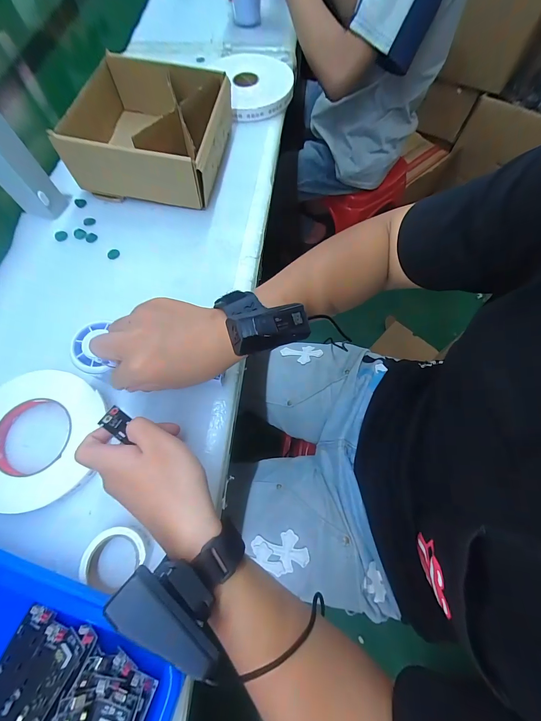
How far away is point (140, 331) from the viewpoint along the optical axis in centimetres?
23.9

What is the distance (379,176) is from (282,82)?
40.7 cm

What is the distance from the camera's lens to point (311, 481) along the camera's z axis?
0.462m

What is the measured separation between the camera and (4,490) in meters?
0.286

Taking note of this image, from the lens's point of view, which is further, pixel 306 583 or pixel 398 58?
pixel 398 58

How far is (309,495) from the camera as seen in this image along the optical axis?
0.438 meters

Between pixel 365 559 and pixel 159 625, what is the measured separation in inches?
12.56

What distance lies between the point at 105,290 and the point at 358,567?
508 millimetres

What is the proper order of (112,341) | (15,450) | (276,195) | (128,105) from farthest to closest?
(276,195) → (128,105) → (15,450) → (112,341)

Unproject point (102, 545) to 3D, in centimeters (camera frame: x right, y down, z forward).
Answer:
(-15.6, 17.2, 27.1)

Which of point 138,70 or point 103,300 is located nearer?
point 103,300

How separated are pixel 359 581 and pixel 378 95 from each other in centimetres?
93.8

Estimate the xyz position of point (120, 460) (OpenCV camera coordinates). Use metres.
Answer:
(-0.117, 0.078, 0.227)

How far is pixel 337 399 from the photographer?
47.8 cm

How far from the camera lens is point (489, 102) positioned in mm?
1112

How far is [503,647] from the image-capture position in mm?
165

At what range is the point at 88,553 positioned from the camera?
0.866ft

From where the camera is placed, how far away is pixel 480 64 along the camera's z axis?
3.360ft

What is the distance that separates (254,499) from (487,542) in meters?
0.305

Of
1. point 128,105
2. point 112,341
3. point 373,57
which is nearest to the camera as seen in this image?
point 112,341

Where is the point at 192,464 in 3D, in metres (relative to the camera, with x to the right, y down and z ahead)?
(-0.063, 0.084, 0.234)

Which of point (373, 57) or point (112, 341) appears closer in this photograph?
point (112, 341)

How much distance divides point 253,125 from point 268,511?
61.8 centimetres
